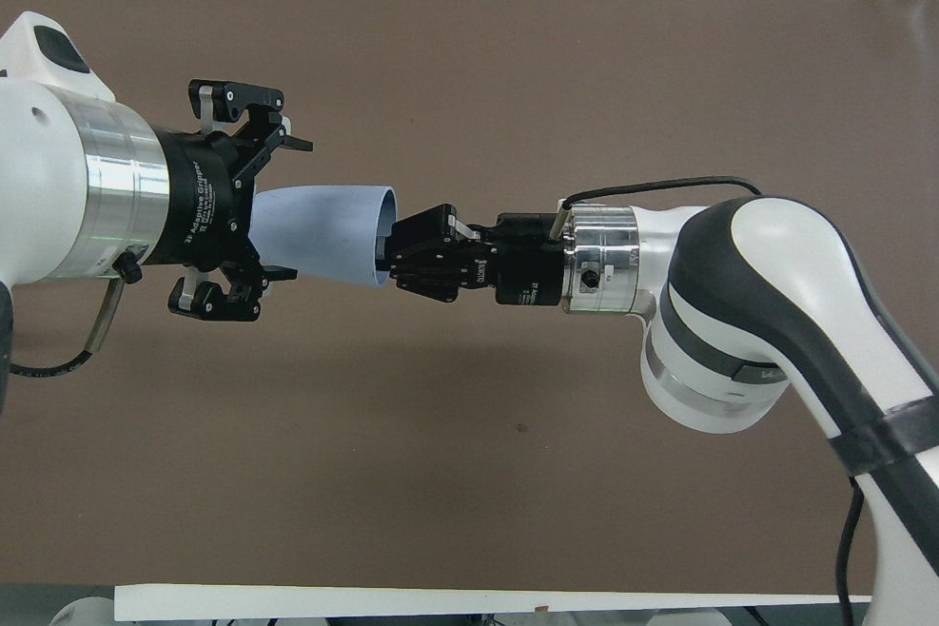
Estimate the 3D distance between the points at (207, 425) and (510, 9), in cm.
68.6
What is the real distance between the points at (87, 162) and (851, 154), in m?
0.96
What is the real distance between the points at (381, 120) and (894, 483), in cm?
70.2
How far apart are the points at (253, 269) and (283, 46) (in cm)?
55.9
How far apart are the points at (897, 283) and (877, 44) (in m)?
0.33
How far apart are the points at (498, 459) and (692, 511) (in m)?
0.26
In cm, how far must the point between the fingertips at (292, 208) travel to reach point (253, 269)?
6.9
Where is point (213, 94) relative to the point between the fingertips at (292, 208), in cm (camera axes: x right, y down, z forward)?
-2.7, -5.4, -10.2
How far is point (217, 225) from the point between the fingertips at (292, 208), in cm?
12.6
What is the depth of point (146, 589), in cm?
81.6
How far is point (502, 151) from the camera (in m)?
0.87
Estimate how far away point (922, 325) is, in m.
0.85
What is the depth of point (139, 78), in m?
0.88
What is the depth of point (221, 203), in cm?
34.8
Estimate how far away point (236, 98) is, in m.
0.38
